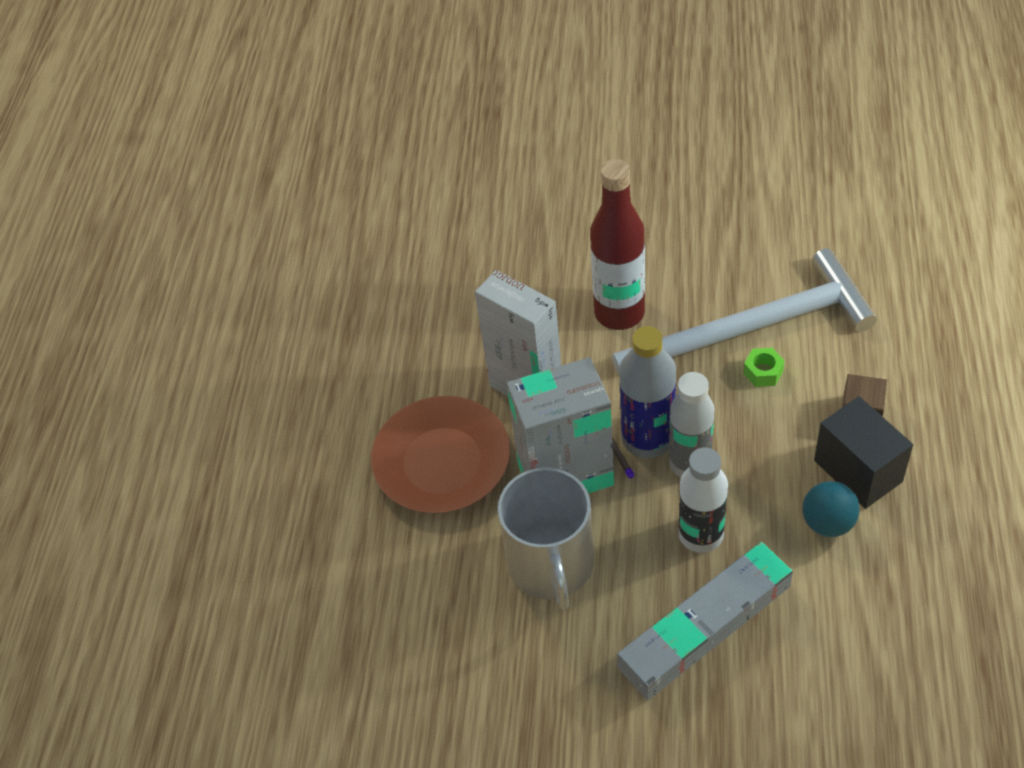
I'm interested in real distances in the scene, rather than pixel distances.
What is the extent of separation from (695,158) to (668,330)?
0.283 metres

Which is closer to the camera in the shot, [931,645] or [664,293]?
[931,645]

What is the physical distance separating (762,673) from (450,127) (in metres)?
0.856

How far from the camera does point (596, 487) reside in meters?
1.448

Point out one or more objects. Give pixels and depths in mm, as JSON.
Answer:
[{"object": "mug", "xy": [547, 520], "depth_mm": 1427}, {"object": "bottle", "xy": [702, 502], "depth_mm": 1322}]

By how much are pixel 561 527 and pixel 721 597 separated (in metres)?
0.190

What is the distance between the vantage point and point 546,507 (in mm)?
1406

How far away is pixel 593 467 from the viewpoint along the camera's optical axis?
141.6 cm

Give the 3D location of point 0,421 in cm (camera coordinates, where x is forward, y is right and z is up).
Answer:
(157.7, -59.3, -4.4)

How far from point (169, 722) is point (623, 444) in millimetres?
551

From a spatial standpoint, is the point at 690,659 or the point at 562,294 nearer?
the point at 690,659

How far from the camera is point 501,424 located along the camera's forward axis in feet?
4.898

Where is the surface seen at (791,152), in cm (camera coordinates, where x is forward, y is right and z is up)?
(172.9, 35.5, 29.4)

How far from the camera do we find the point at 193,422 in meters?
1.553

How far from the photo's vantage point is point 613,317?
5.133 ft

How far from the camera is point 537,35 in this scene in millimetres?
1904

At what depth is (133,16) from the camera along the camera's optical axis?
6.576 feet
